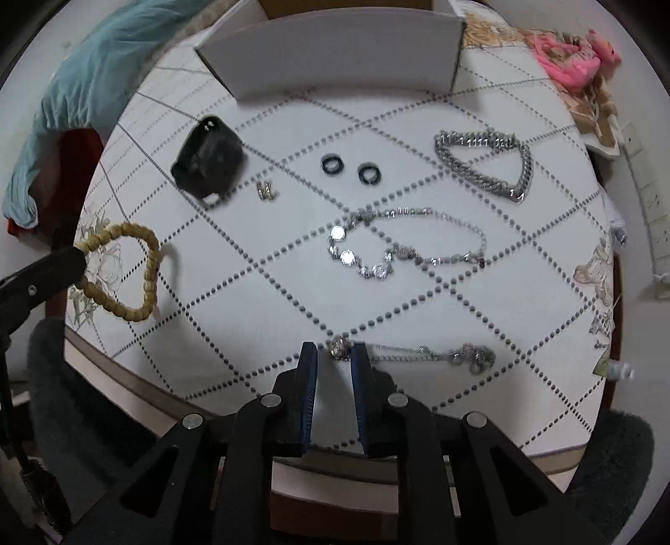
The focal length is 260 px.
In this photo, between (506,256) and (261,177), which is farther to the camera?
(261,177)

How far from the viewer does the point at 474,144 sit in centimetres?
12.9

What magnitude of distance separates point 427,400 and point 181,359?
156 millimetres

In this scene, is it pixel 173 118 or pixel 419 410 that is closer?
pixel 419 410

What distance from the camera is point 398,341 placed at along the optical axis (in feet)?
0.413

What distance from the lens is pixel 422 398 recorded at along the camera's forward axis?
4.70 inches

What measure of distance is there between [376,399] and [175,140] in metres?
0.260

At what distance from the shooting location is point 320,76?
0.479 ft

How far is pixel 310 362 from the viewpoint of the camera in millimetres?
105

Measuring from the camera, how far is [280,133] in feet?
0.514

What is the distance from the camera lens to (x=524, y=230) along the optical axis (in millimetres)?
118

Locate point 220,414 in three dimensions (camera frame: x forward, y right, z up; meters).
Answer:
(0.140, -0.072, -0.083)

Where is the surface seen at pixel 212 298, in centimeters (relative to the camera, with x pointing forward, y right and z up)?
(15.0, -7.6, -0.8)

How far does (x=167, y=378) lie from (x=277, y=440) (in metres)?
0.138

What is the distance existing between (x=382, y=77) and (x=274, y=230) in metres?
0.135

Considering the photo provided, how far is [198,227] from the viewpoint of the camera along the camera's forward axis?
16.0 centimetres

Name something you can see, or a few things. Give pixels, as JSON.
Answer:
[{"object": "silver charm bracelet", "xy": [402, 243]}, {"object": "black watch band", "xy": [210, 162]}, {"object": "chunky silver chain", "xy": [486, 164]}, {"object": "thin silver chain", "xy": [423, 354]}]

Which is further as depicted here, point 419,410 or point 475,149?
point 475,149
